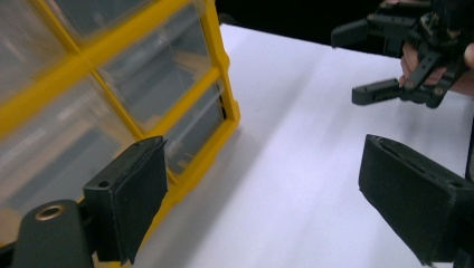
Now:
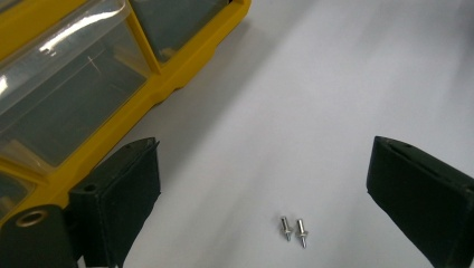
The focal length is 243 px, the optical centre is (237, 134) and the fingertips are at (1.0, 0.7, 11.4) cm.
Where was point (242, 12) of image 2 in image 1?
[234, 126]
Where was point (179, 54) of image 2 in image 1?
[190, 165]
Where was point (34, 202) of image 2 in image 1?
out of view
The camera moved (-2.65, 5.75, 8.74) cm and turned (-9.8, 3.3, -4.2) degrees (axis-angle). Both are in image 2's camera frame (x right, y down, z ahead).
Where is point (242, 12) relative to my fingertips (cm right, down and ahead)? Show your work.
Same point in image 1: (234, 126)
Lens distortion: small
With the camera's turn undone = (234, 126) rotated by (9.8, -3.3, 4.2) degrees = (222, 83)
Shift in y = 83 - 12 = 71 px
Pixels from centre = 83 - 134 = -51 px
Depth = (focal length * move down - pixels from centre * move ahead) / shift = (243 * 5.75 - (-51) * 8.74) / 71 = (1397.25 - (-445.74)) / 71 = 1842.99 / 71 = 26.0 cm
Right of the camera = (x - centre x) * depth / focal length = (242 - 237) * 26.0 / 243 = 0.5 cm
Down from the camera = (y - centre y) * depth / focal length = (12 - 134) * 26.0 / 243 = -13.1 cm
Offset = (right, down, depth) - fingertips = (0.5, -13.1, 26.0) - (1.0, 0.7, 11.4) = (-0.5, -13.8, 14.6) cm
Would closing now pinch that exact spot? no
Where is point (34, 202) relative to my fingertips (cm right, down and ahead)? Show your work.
Same point in image 1: out of view, so can't triangulate
Estimated depth ≈ 16.5 cm
Right of the camera ≈ -14.0 cm
Down from the camera ≈ 4.7 cm
Offset = (right, down, depth) - fingertips = (-14.0, 4.7, 16.5) - (1.0, 0.7, 11.4) = (-15.0, 4.0, 5.1) cm
Would closing now pinch that exact spot? no
